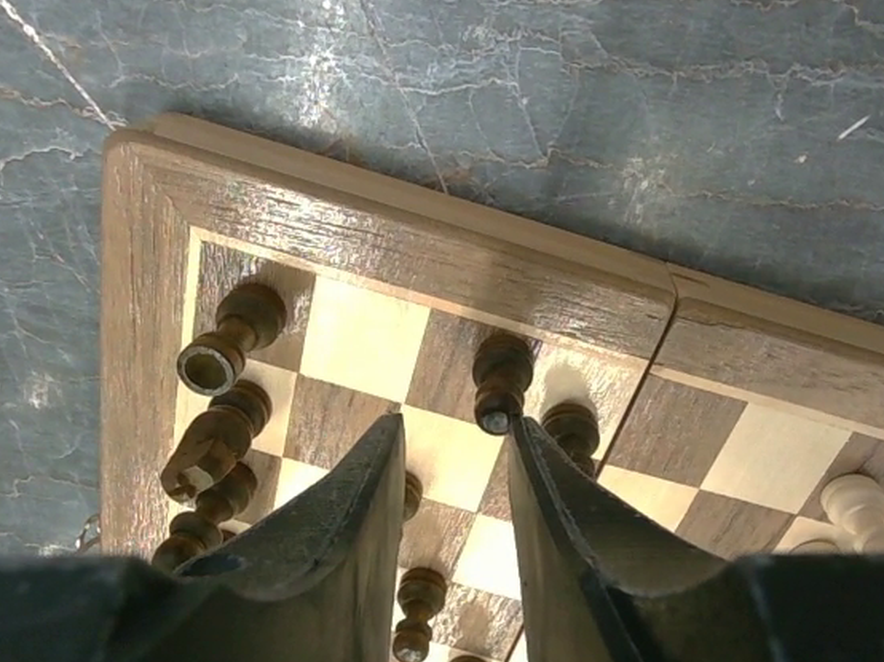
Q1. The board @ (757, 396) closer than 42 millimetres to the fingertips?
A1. No.

